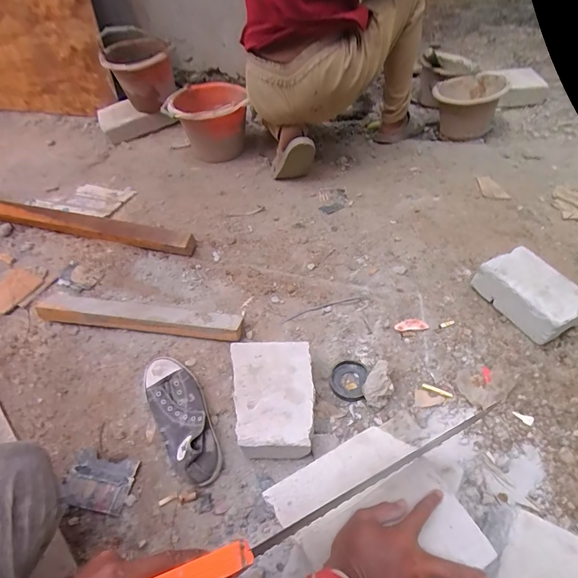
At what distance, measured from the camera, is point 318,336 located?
32.10 inches

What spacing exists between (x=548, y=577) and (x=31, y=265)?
4.319ft

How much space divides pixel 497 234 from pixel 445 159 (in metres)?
0.407

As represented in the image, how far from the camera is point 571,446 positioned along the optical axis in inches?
23.99

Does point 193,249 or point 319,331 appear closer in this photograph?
point 319,331

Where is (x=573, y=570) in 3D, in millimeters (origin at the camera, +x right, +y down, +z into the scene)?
(365, 361, 440)

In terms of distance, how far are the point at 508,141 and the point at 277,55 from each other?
3.031 feet

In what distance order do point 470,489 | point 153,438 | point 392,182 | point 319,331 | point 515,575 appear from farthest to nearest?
1. point 392,182
2. point 319,331
3. point 153,438
4. point 470,489
5. point 515,575

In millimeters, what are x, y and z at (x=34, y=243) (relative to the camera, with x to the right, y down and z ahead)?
(-793, -141, 1130)

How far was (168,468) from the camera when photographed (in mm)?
659

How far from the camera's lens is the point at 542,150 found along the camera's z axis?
50.44 inches

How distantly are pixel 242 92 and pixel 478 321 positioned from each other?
120.2cm

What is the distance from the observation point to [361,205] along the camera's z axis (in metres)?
1.123

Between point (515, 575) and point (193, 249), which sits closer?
point (515, 575)

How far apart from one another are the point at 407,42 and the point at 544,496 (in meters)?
1.231

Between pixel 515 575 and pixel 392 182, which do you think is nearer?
pixel 515 575

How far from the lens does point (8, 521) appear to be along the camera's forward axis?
43.8 centimetres

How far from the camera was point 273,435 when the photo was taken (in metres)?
0.595

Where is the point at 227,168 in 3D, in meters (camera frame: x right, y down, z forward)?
(-0.229, -0.451, 1.359)

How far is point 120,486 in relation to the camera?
64.0 centimetres

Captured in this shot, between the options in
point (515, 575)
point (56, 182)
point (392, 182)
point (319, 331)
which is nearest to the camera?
point (515, 575)

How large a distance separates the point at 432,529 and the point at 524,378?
40.9 centimetres

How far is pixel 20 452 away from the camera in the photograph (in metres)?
0.516
